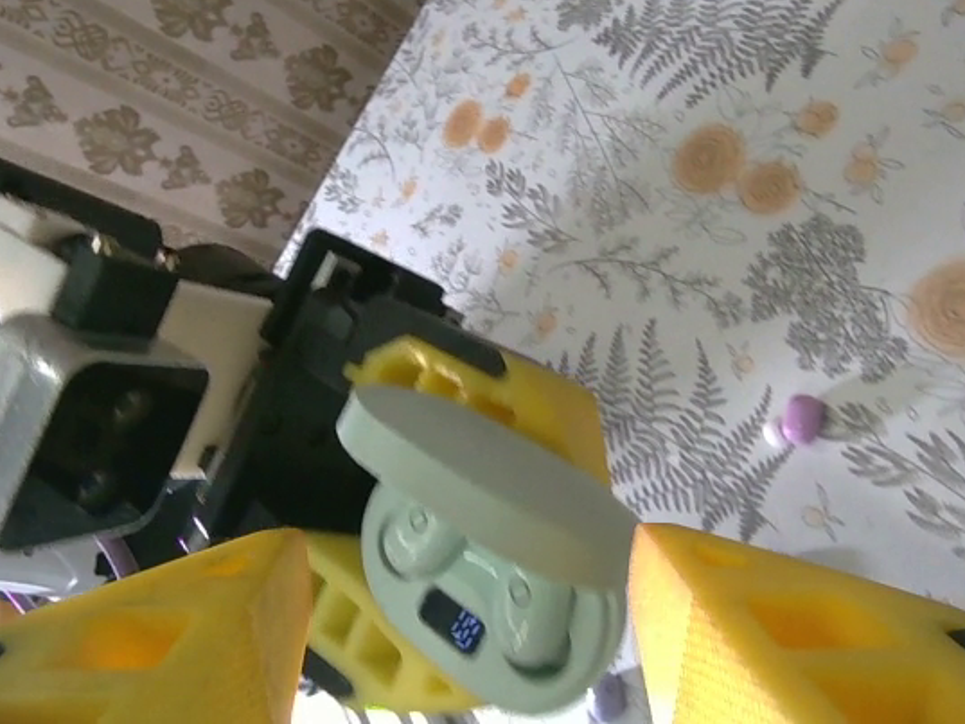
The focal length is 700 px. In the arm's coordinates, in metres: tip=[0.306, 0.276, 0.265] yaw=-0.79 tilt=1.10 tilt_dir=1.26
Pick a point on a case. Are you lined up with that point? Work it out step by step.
Case: pixel (511, 597)
Going straight down, the gripper lands at: (525, 565)
Offset right in the picture ≈ -0.023 m
Offset up in the picture ≈ -0.002 m
Picture right, in the arm's axes = (cos(yaw), sin(yaw)) = (cos(-0.79), sin(-0.79)) = (0.704, -0.710)
Picture up, in the arm's axes = (-sin(yaw), cos(yaw)) = (0.710, 0.704)
Move = offset right × picture right + offset up × picture up = -0.023 × (0.704, -0.710) + (-0.002) × (0.710, 0.704) = (-0.018, 0.015) m
Target = tip + move = (0.306, 0.276) + (-0.018, 0.015) = (0.288, 0.291) m
Length of the move = √((-0.018)² + 0.015²) = 0.023 m
Lined up (within 0.02 m)? 0.023 ≥ 0.02, so no
